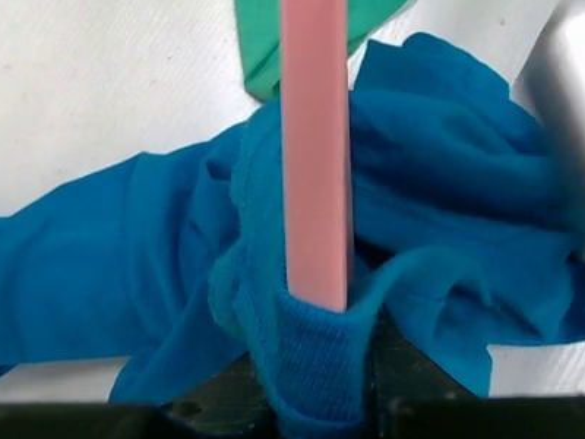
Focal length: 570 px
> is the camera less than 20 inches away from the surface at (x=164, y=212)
yes
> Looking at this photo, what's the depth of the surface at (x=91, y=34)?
13.0 inches
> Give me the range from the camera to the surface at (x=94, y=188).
11.5 inches
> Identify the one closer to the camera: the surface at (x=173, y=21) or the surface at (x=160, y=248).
the surface at (x=160, y=248)
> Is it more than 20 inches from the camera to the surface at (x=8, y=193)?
no
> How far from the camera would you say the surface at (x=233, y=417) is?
2.8 inches
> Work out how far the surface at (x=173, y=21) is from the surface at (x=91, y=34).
1.8 inches
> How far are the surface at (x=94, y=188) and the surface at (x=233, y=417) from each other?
9.5 inches
